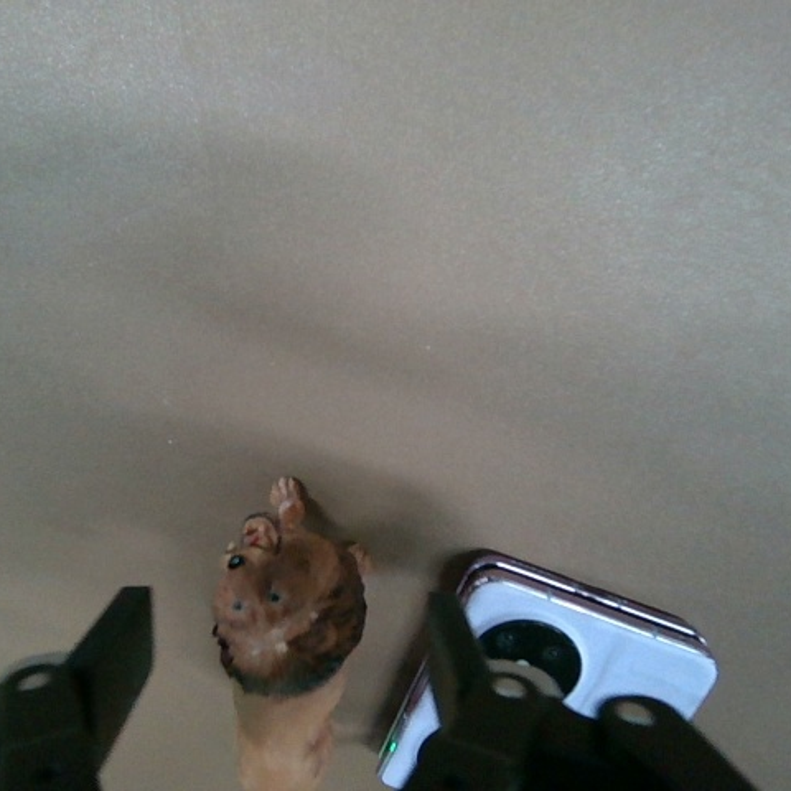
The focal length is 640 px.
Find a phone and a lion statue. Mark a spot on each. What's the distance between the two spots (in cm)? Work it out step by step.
Phone: at (572, 658), depth ~ 17.0 cm
Lion statue: at (285, 612), depth ~ 12.4 cm
Gap in the image plane ~ 7.8 cm
Depth gap = 17.0 - 12.4 = 4.6 cm
Straight-line distance = sqrt(gap in the image plane**2 + depth gap**2) = sqrt(7.8**2 + 4.6**2) = 9.1 cm
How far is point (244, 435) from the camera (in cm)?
18.7
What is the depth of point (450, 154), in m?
0.157
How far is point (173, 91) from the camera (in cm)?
16.3
